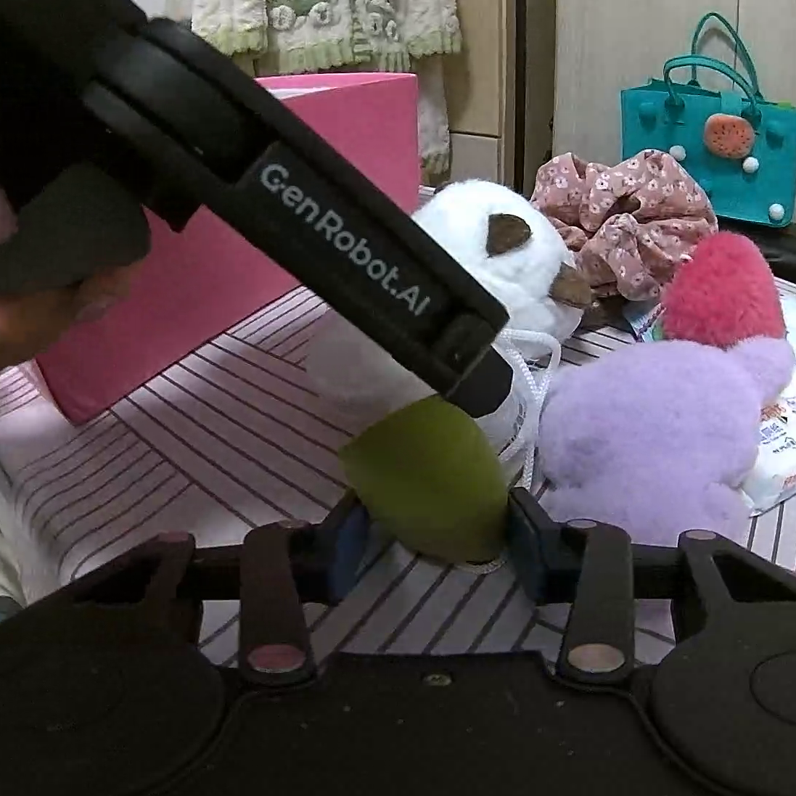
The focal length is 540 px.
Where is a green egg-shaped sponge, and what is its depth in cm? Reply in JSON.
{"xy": [424, 469], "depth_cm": 13.2}
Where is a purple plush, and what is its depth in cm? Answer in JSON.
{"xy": [646, 433], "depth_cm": 14.3}
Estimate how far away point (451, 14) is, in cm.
92.8
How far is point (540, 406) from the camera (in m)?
0.173
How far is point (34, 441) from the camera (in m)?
0.192
